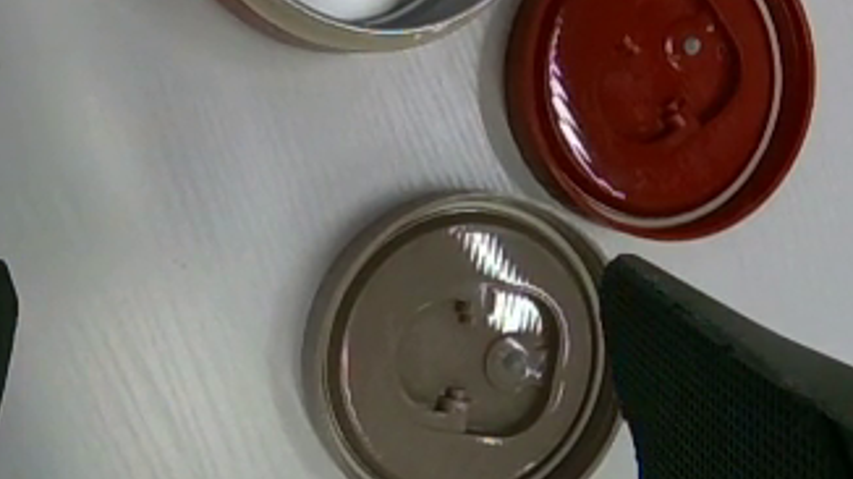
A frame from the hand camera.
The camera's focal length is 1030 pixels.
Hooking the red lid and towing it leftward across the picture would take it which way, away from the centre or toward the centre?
toward the centre
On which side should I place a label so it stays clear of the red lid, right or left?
left
